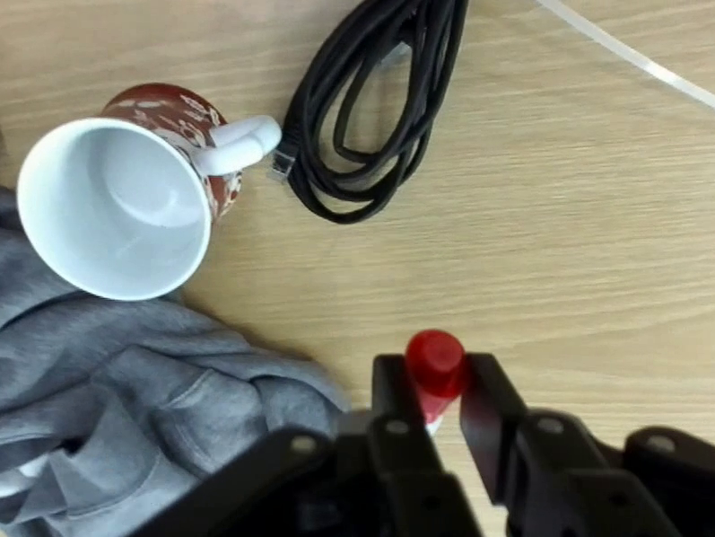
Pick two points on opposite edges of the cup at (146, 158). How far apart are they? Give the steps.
Physical size ≈ 12.6 cm
Opposite edges: (67, 280), (190, 91)
Apparent size = √((190 - 67)² + (280 - 91)²) = 225 px
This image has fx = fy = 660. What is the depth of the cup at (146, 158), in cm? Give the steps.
Distance from the camera = focal length · physical size / apparent size = 660 · 12.6 / 225 = 37.0 cm
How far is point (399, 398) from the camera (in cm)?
14.2
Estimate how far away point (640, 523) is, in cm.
9.2
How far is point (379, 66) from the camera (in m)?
0.361
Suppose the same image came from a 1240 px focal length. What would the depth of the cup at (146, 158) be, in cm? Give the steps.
Distance from the camera = focal length · physical size / apparent size = 1240 · 12.6 / 225 = 69.4 cm
